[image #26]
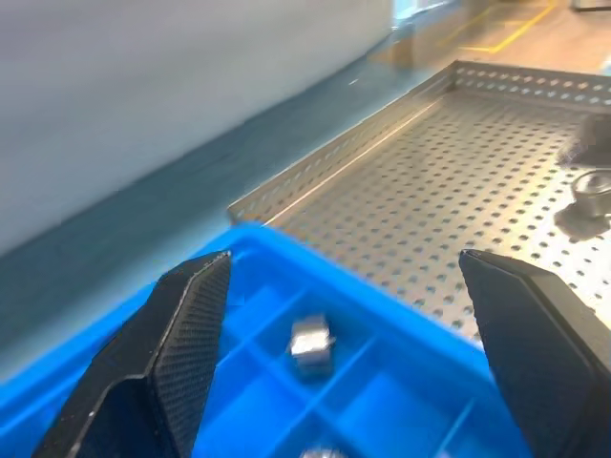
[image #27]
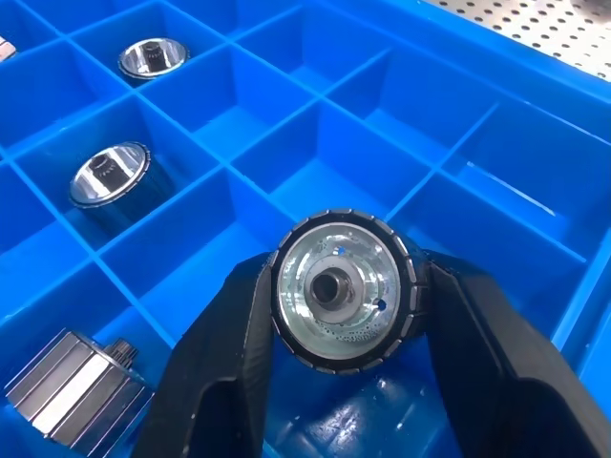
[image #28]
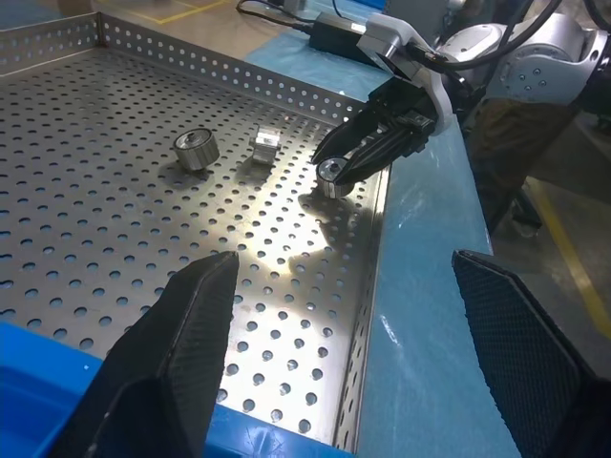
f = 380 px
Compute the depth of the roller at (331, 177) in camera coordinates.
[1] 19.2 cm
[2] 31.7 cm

2

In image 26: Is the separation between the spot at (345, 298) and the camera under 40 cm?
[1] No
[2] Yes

2

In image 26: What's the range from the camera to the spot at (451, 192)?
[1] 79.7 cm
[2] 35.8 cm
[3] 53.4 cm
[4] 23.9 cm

2

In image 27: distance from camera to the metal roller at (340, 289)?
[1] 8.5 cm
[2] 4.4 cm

1

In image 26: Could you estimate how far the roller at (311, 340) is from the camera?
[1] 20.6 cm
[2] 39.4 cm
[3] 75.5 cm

1

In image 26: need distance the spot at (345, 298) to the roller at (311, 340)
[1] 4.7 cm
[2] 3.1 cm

2

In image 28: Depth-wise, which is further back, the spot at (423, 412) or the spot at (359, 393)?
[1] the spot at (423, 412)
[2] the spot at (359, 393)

1

